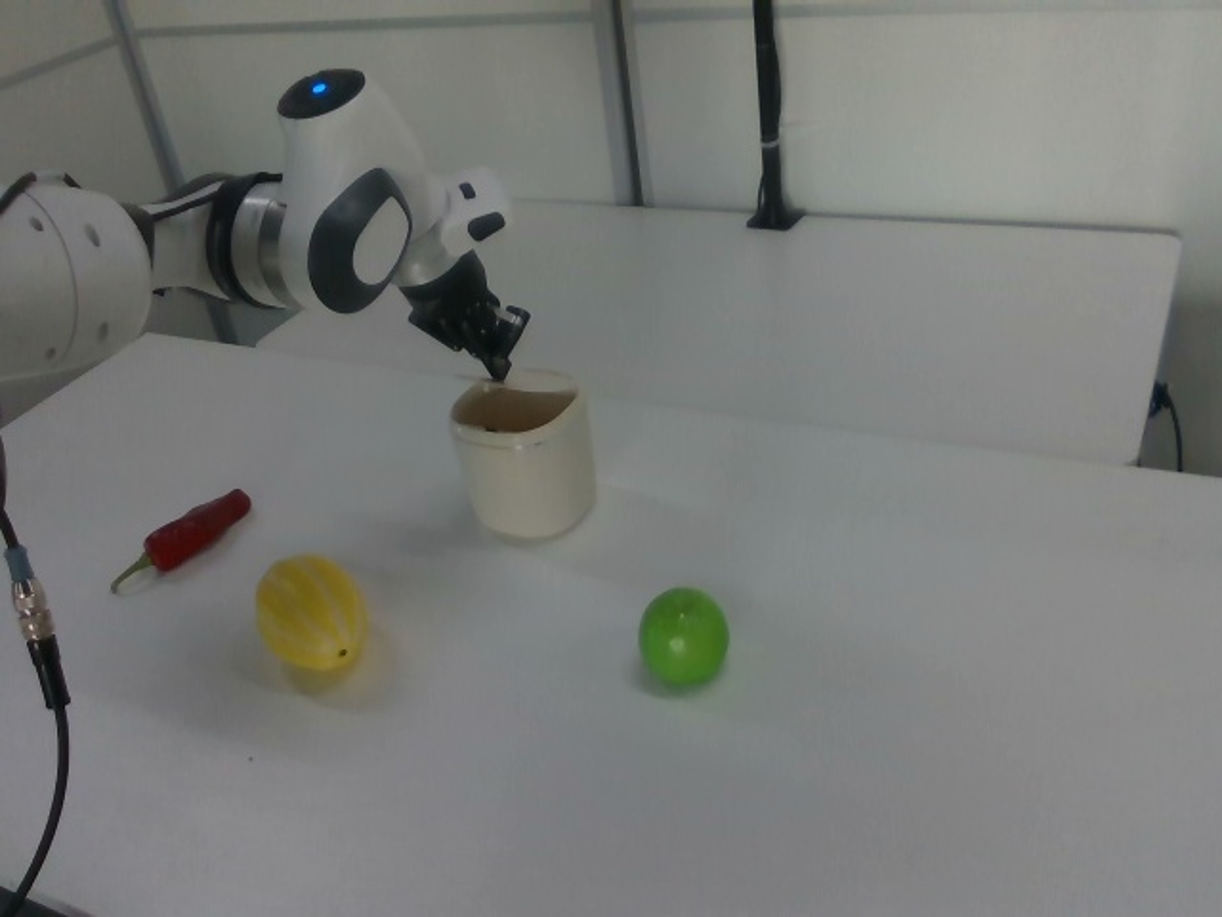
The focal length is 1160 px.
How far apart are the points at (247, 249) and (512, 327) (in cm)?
26.4
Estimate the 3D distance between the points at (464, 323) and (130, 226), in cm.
40.1
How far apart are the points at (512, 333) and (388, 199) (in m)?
0.212
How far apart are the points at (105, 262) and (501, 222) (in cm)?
38.6
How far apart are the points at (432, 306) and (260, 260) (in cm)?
18.8
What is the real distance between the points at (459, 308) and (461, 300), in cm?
0.8
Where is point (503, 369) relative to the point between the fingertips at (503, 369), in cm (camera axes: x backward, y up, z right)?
1.7, -0.1, 0.2
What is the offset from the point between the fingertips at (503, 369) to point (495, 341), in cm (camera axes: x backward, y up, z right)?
4.8, 2.4, -0.3
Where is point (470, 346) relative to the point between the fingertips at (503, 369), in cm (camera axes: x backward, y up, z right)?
4.5, 1.8, -2.7
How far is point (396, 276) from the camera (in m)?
0.979
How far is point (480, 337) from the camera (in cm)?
107.9
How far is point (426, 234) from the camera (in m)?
0.948
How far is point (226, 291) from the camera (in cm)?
90.1
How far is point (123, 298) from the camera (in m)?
0.675
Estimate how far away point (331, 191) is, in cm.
85.1
